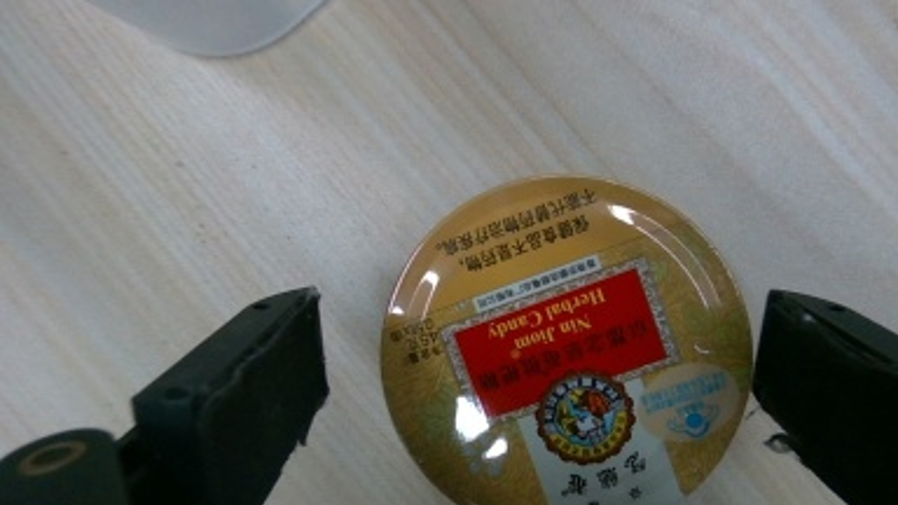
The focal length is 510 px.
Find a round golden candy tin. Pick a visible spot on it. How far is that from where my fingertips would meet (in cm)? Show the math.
Where the fingertips would meet: at (535, 309), depth ≈ 11.2 cm
Round golden candy tin: at (567, 330), depth ≈ 9.5 cm
Forward = object depth − fingertip depth = 9.5 − 11.2 = -1.7 cm
Right of the fingertips ≈ 0.5 cm
Down from the fingertips ≈ 0.3 cm
Distance = √(forward² + right² + down²) = √((-1.7)² + 0.5² + 0.3²) = 1.8 cm
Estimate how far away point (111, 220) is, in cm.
12.4
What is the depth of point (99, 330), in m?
0.126
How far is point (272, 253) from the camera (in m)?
0.122
